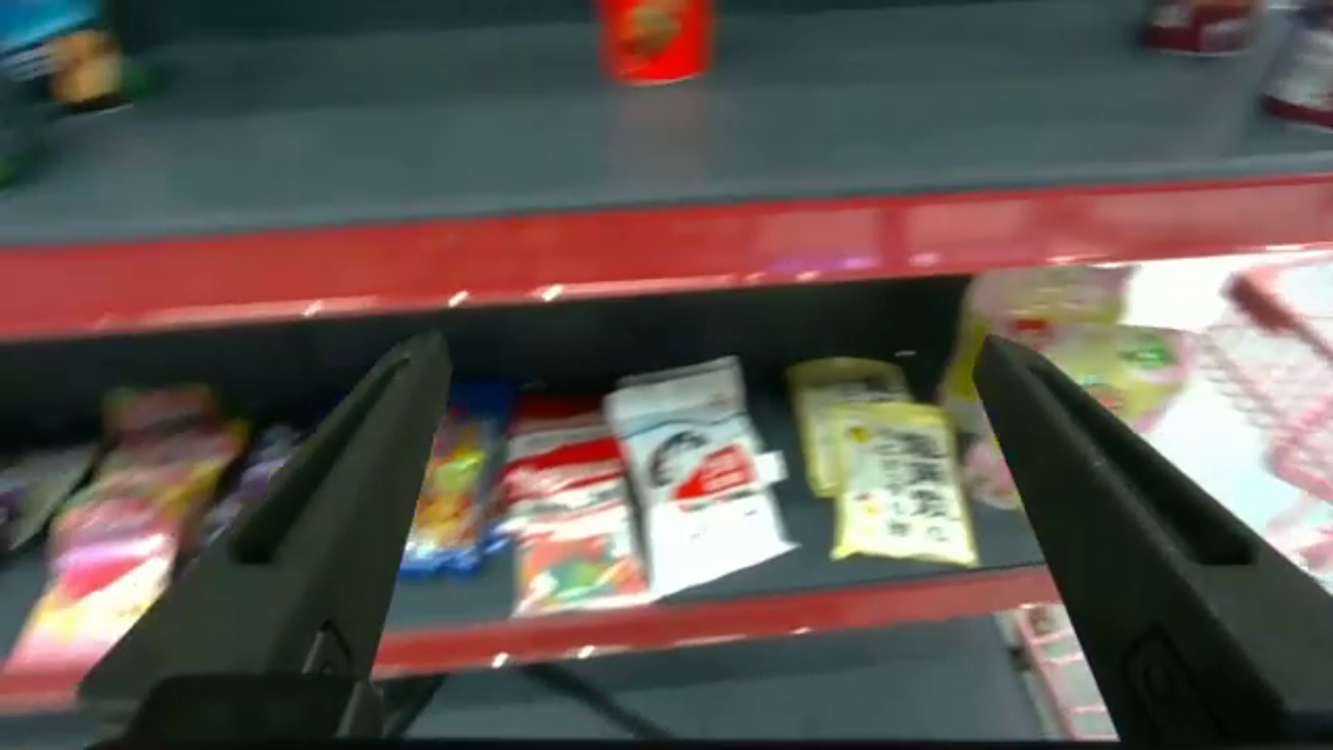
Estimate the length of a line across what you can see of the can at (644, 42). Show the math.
Real size ≈ 7.1 cm
Edge pixels: (602, 42), (711, 42)
Size in the image = 711 - 602 = 109 px
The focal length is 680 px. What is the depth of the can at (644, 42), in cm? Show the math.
Depth = focal length × real size / size in the image = 680 × 7.1 / 109 = 44.3 cm
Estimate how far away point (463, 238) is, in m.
0.329
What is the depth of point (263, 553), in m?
0.081
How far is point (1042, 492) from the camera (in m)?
0.105
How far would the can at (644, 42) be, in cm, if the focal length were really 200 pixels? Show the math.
Depth = focal length × real size / size in the image = 200 × 7.1 / 109 = 13.0 cm
